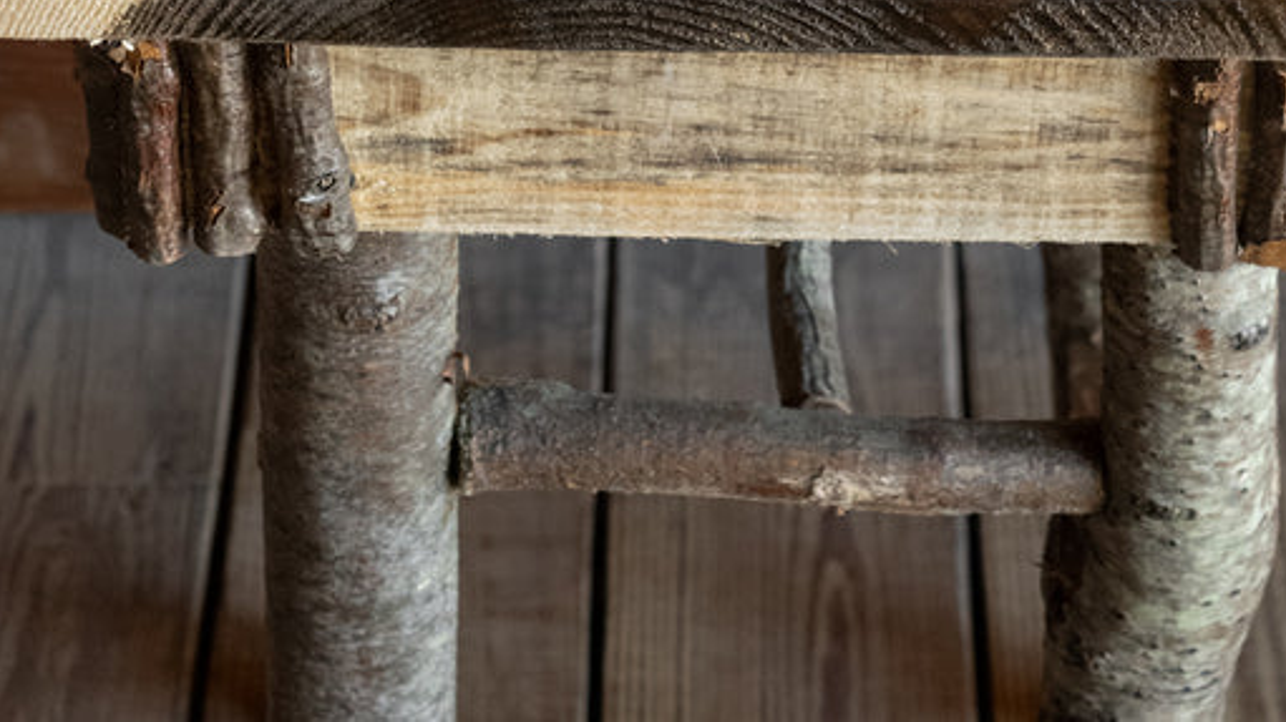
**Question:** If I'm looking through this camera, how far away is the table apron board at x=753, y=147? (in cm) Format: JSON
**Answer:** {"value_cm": 85.0}

